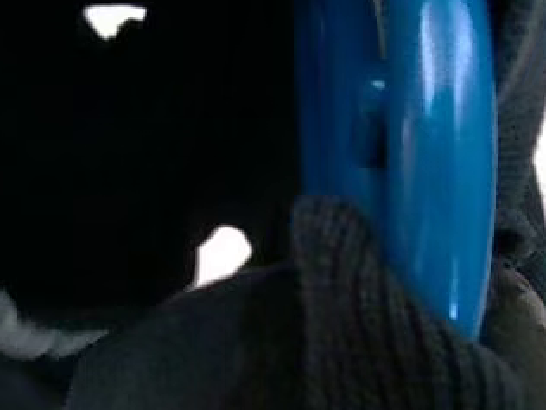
How far apart, point to point, are point (306, 288) and point (427, 249) (m)? Number only. -> 0.011
How far apart, point to point, are point (377, 284) and point (408, 185) (m)? Number only. -> 0.010
How far apart, point to point, are point (356, 224) and point (346, 218) (m)? Number only. -> 0.001
Guess how far point (408, 185) is from the lens. Report lengths in m. Number only. -> 0.063
What's the depth of point (377, 284) in this frame (m)? Number only. -> 0.060
